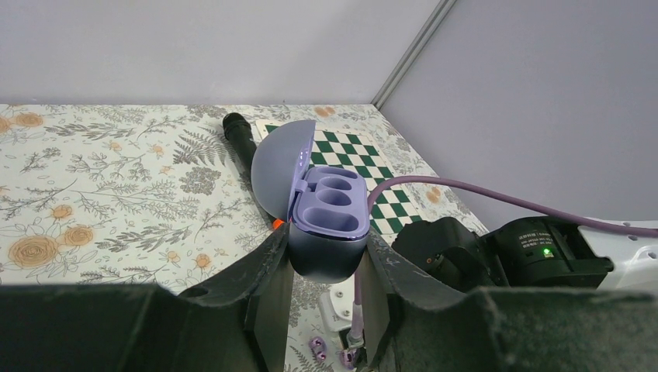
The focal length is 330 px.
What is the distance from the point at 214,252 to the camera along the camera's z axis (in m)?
0.46

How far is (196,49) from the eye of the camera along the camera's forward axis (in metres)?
0.56

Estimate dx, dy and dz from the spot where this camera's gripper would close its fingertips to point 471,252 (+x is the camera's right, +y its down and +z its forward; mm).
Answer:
(123, 35, 136)

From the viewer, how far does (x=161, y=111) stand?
587 mm

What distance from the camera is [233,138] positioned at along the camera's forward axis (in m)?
0.59

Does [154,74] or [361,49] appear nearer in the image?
[154,74]

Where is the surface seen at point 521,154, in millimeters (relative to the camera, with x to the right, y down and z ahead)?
(471, -86, 819)

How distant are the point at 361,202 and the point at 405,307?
0.211 feet

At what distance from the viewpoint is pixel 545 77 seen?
0.76m

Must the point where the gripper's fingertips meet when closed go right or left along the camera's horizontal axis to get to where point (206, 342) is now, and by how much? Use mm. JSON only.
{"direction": "left", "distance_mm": 17}

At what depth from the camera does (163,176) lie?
499 millimetres

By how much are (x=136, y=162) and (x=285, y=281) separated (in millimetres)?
467

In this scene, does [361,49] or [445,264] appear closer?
[445,264]

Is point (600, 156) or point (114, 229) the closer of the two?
point (114, 229)

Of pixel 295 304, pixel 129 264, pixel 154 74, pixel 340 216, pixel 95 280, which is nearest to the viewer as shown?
pixel 340 216

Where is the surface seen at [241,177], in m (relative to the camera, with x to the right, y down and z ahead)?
(-0.153, -0.020, 0.574)

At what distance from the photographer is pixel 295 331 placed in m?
0.44

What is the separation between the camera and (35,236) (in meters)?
0.37

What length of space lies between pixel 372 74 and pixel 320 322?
0.71 metres

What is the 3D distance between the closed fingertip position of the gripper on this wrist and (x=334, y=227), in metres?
0.04

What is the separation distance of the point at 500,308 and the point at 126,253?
0.46m

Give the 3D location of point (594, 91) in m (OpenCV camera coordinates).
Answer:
(0.562, -0.208, 0.701)

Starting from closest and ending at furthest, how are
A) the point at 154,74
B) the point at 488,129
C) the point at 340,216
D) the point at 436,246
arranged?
the point at 340,216, the point at 436,246, the point at 154,74, the point at 488,129

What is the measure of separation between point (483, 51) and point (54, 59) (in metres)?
0.87

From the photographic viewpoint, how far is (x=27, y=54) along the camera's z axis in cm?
43.0

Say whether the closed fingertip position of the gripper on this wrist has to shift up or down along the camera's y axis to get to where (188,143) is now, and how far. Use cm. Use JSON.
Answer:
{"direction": "up", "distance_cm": 9.7}

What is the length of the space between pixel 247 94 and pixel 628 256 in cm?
66.5
